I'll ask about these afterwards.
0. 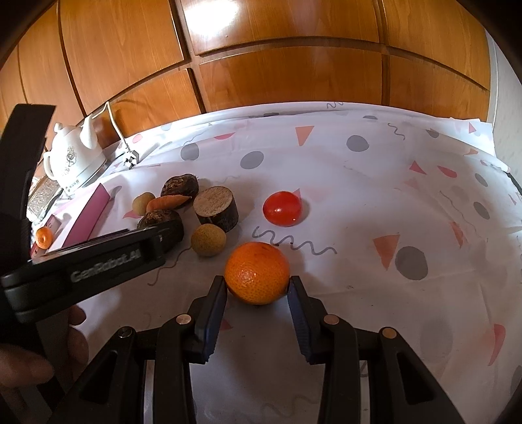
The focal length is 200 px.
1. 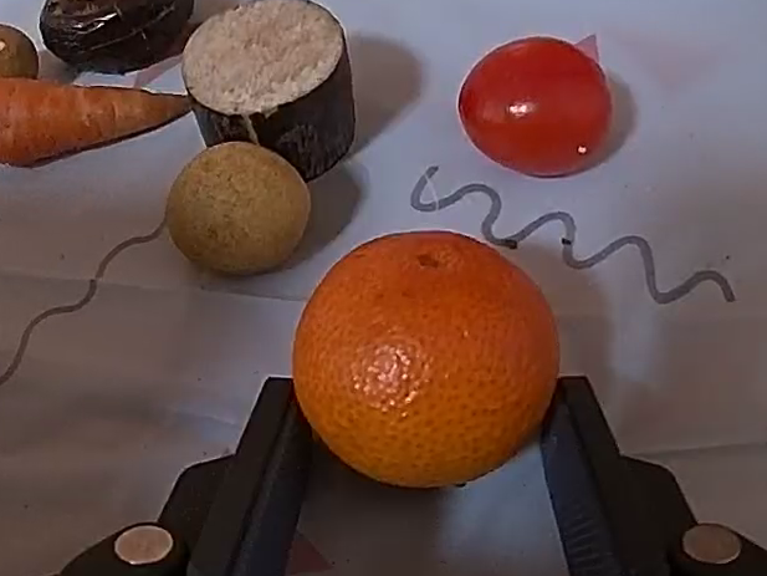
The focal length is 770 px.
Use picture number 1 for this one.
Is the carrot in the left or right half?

left

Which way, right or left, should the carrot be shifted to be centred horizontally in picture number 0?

right

